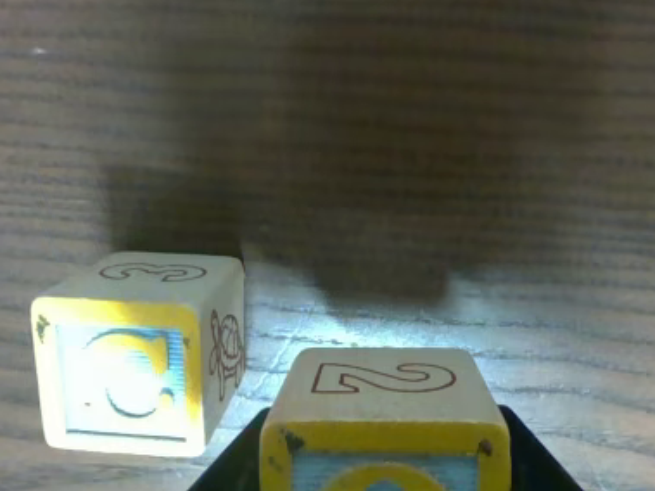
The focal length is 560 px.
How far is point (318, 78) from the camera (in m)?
0.114
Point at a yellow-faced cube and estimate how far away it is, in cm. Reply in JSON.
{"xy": [382, 452], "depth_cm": 7.0}
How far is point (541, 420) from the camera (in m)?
0.132
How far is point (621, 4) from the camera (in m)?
0.109
